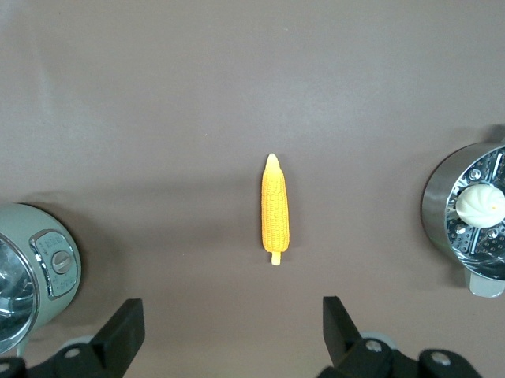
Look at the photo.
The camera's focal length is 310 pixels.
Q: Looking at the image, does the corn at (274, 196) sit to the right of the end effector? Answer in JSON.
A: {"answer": true}
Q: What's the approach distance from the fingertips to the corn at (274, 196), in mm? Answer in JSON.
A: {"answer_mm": 385}
